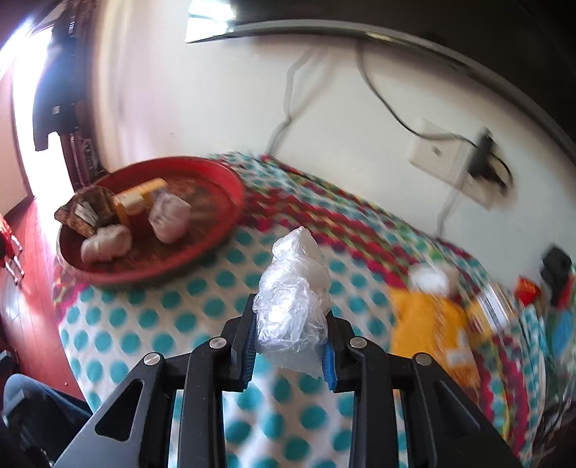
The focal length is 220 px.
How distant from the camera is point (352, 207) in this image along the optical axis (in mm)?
404

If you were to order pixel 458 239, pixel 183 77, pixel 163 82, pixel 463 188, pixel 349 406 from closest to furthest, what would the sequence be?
pixel 349 406, pixel 463 188, pixel 458 239, pixel 183 77, pixel 163 82

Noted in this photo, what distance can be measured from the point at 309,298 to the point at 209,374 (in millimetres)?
50

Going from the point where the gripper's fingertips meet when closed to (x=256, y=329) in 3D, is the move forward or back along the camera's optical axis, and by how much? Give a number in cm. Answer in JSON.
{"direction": "back", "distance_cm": 4.0}

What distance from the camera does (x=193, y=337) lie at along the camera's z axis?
18.8 cm

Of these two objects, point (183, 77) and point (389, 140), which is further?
point (183, 77)

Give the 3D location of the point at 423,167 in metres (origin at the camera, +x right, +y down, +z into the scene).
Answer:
(0.240, -0.136, 0.321)

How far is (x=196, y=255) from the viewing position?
219 millimetres

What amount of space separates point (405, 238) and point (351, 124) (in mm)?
234

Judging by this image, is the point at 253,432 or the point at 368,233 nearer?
the point at 253,432

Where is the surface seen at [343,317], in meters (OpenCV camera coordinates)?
(0.062, 0.081, 0.231)

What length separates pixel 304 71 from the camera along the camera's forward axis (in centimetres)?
33.9

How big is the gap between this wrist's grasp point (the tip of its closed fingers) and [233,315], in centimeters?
10.9

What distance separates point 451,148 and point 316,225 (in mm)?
275

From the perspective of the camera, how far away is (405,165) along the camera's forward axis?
34.4 centimetres

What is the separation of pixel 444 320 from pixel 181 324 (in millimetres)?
268

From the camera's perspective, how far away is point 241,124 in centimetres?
49.2

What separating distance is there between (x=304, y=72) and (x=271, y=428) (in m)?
0.53

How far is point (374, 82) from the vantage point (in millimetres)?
289

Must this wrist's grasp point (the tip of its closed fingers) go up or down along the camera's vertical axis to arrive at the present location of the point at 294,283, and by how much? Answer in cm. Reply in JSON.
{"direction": "up", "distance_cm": 1.9}

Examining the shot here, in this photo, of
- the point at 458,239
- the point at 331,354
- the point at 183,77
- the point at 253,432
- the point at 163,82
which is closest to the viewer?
the point at 331,354

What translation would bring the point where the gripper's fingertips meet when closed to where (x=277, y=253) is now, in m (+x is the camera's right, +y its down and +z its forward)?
(-0.007, -0.032, -0.008)

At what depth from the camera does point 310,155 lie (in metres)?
0.44

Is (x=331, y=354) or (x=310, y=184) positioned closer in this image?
(x=331, y=354)

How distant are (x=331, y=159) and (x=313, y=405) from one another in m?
0.42

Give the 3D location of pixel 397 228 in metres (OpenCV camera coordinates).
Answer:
(0.206, -0.031, 0.380)

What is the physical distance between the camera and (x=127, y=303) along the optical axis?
19.5 centimetres
